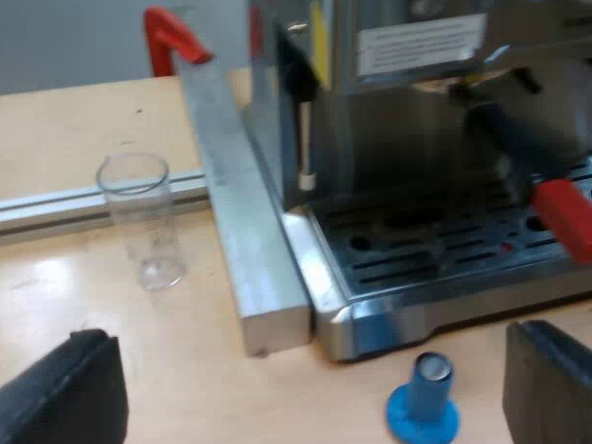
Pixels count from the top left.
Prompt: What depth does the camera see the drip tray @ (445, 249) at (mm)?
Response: 466 millimetres from the camera.

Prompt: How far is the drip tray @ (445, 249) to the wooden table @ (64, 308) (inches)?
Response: Approximately 12 inches.

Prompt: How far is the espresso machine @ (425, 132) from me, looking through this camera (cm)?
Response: 49 centimetres, roughly.

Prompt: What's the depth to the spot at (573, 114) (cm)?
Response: Its depth is about 52 centimetres.

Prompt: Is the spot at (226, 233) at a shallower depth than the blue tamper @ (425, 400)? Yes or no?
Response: no

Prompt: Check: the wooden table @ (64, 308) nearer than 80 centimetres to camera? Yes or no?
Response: yes

